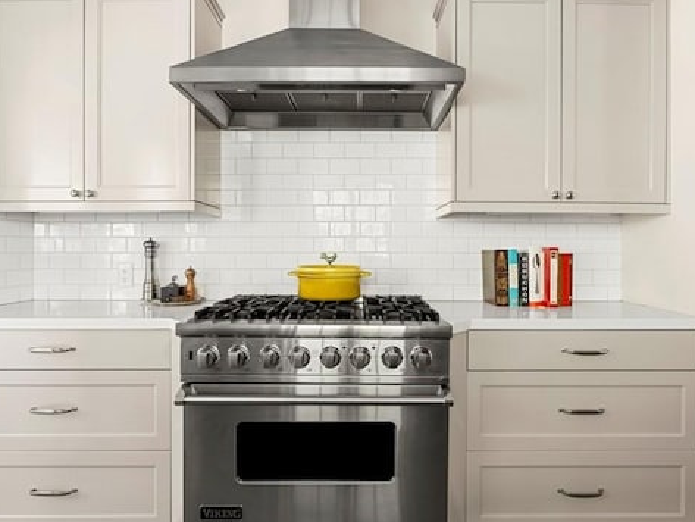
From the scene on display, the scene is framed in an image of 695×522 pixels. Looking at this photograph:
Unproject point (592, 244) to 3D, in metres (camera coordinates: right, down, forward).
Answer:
(1.19, -0.08, 3.06)

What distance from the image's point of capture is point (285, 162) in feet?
9.98

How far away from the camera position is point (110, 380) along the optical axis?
7.74 feet

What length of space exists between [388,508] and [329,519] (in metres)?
0.21

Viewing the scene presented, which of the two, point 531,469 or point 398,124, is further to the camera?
point 398,124

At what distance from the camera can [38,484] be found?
2.39m

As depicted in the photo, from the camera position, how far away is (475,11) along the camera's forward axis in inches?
103

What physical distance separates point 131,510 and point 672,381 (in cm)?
206

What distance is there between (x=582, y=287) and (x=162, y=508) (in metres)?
2.09

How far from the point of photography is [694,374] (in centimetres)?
235

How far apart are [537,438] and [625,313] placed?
0.61 metres

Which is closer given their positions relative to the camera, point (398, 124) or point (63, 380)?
point (63, 380)

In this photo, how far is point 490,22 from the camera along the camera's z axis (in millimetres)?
2616

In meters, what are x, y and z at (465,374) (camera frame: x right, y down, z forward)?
(0.44, 0.42, 2.36)

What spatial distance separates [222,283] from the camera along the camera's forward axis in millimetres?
3065

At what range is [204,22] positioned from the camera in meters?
2.76

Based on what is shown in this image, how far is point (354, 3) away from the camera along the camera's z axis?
8.46ft

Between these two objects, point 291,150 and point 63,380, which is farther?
point 291,150

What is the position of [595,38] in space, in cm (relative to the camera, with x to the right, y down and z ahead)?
(103, -92, 261)

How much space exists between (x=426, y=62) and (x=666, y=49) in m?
1.11

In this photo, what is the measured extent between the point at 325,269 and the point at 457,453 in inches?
35.2
